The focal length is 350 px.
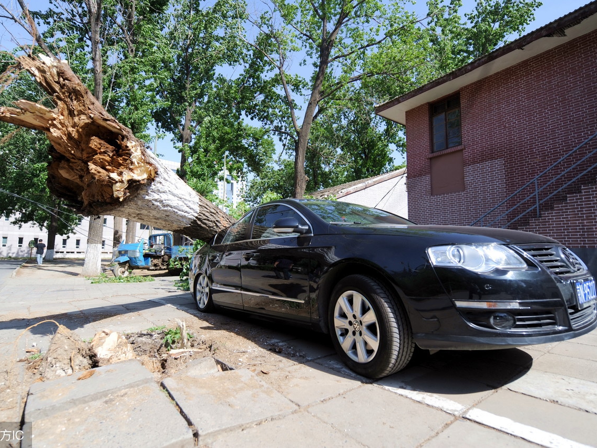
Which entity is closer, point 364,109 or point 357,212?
point 357,212

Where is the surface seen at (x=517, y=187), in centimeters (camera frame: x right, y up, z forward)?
(585, 98, 934)

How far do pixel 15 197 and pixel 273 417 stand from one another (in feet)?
96.5

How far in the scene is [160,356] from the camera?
10.4 feet

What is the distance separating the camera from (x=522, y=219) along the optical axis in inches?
347

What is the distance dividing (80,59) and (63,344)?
50.7ft

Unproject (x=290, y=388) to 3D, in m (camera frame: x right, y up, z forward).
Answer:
(-0.05, -1.13, 2.40)

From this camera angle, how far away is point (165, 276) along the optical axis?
45.7ft

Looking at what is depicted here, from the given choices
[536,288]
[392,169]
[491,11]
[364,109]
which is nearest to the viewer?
[536,288]

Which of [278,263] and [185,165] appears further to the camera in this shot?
[185,165]

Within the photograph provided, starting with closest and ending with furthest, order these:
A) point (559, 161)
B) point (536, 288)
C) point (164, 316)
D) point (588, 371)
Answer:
point (536, 288), point (588, 371), point (164, 316), point (559, 161)

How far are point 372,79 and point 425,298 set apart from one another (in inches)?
554

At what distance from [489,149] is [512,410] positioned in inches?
380

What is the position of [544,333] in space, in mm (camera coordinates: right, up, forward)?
(1522, -678, 2159)

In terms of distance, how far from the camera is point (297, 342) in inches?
142

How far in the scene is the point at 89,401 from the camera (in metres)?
2.08

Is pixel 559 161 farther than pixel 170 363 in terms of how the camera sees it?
Yes

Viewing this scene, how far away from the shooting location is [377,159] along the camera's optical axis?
29.9 metres

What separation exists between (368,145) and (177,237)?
1788 cm

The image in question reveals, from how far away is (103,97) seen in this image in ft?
46.5

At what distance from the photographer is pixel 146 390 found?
221 centimetres

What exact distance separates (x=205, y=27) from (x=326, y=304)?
68.3 feet

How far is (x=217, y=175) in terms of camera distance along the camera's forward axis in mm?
20176
